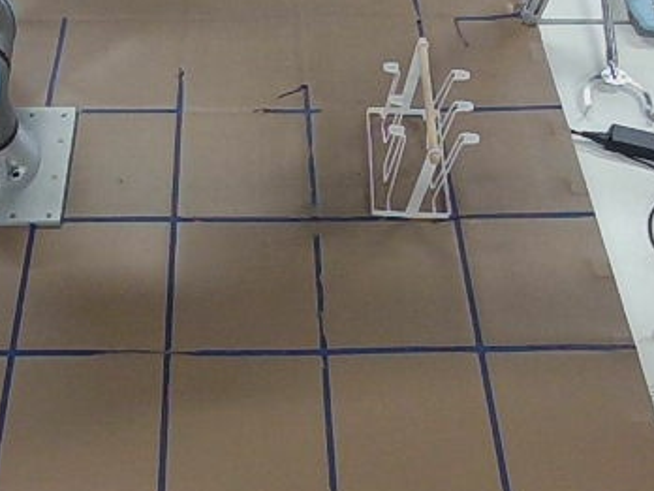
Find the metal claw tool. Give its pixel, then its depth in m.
(611, 76), 1.408 m
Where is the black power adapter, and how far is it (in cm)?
(626, 138), 132.9 cm
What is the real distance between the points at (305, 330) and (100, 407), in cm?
33.0
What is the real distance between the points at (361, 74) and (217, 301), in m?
0.557
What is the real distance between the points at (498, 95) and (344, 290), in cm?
51.7
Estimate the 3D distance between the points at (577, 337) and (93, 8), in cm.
110.7
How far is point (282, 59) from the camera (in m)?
1.365
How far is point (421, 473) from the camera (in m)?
0.970
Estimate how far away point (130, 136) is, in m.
1.270
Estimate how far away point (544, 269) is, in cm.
112.4
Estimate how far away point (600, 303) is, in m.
1.090
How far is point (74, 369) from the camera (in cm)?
105.1
